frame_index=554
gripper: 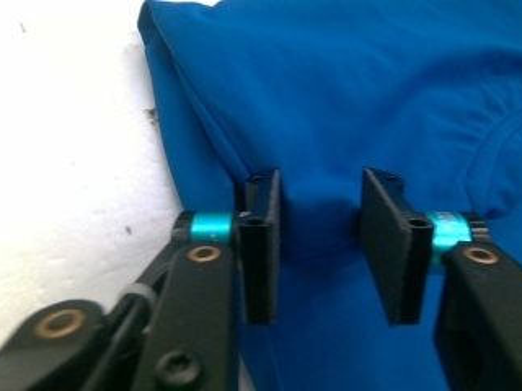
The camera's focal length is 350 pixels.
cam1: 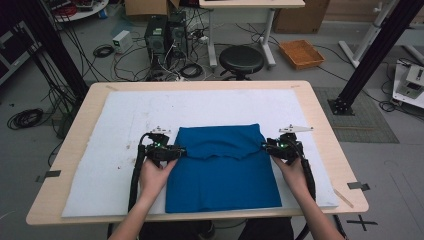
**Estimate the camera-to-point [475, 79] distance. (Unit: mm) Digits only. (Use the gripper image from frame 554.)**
165

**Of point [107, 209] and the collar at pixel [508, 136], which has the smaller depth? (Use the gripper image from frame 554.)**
point [107, 209]

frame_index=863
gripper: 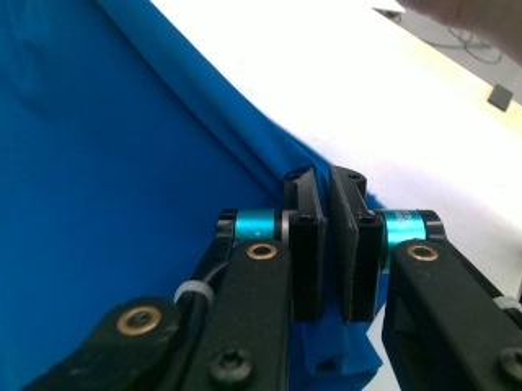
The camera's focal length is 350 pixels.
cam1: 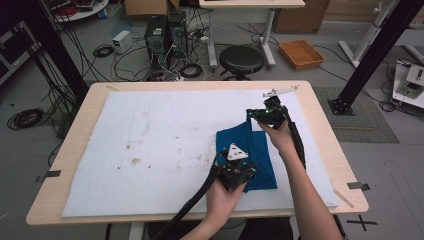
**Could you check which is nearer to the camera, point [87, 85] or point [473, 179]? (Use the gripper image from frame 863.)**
point [87, 85]

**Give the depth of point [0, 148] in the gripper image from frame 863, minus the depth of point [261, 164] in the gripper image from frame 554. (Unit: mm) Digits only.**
50

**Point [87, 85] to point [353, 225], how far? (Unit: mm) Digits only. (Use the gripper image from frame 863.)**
153

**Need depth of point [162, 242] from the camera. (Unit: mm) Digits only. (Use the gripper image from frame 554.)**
108

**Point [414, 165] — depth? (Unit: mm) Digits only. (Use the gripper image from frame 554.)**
125

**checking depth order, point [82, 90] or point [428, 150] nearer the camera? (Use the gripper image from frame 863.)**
point [82, 90]

